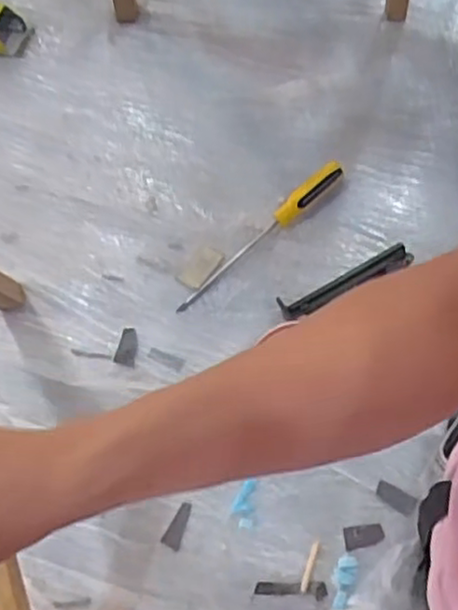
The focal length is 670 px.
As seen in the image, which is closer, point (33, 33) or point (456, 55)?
point (456, 55)

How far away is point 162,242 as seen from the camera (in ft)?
3.015

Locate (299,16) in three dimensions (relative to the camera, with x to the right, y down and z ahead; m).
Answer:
(0.113, -0.463, 1.036)

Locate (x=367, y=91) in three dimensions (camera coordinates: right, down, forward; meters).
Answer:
(0.206, -0.318, 0.970)

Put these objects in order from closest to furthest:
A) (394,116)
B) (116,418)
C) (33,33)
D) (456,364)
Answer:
(116,418) → (456,364) → (394,116) → (33,33)

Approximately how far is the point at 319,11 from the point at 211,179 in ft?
1.130

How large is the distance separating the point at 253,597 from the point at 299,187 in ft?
1.647

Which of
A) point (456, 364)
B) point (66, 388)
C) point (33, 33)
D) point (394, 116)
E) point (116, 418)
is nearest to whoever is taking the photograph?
point (116, 418)

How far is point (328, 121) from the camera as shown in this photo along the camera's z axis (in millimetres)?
952

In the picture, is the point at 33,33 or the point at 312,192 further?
the point at 33,33

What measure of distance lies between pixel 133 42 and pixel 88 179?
0.258 meters

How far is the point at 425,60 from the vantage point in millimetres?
983

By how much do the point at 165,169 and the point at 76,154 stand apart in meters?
0.133

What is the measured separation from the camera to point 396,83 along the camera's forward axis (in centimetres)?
97.0

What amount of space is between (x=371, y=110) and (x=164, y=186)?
32.1 centimetres

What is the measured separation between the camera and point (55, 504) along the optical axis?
26.7 centimetres

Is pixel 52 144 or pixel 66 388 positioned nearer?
pixel 66 388

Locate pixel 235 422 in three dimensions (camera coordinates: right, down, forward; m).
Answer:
(0.003, 0.051, 0.307)

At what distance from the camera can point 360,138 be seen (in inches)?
36.87

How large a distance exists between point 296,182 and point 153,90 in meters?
0.275

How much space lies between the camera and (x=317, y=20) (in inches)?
40.25

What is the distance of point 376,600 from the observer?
0.753 metres

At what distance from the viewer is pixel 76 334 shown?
0.887 metres
